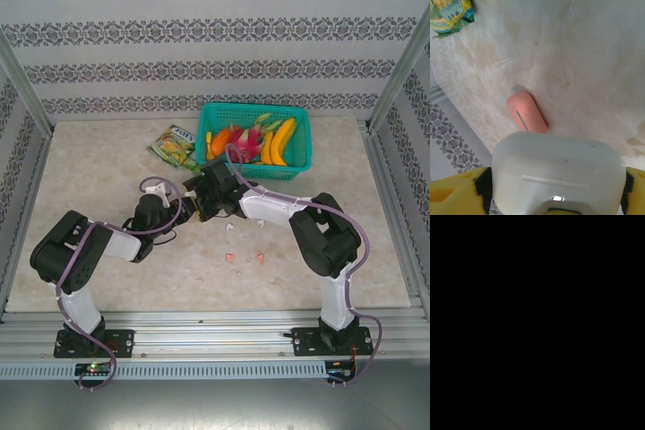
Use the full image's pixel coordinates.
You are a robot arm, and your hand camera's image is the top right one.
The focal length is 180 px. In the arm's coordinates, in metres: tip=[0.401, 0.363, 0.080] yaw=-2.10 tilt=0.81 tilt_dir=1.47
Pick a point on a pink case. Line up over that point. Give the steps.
Pink case: at (526, 112)
Spot straight below the gripper: (555, 175)
Gap right in the image ≈ -0.088 m
Gap up in the image ≈ -0.044 m, after correcting for the viewing angle (in raw pixels, the point is above the landing spot)
Image right, in the arm's axes = (cos(yaw), sin(yaw)) = (cos(-2.10), sin(-2.10)) = (-0.505, -0.863)
Image up, in the arm's axes = (-sin(yaw), cos(yaw)) = (0.863, -0.505)
Move = gap right * image right + gap up * image up = -0.088 * (-0.505, -0.863) + (-0.044) * (0.863, -0.505) = (0.006, 0.098) m
Goal = tip + move = (0.401, 0.363) + (0.006, 0.098) = (0.407, 0.461) m
Length of the move = sqrt(0.006^2 + 0.098^2) = 0.098 m
Lined up to begin with (within 0.02 m)? 0.098 >= 0.02, so no
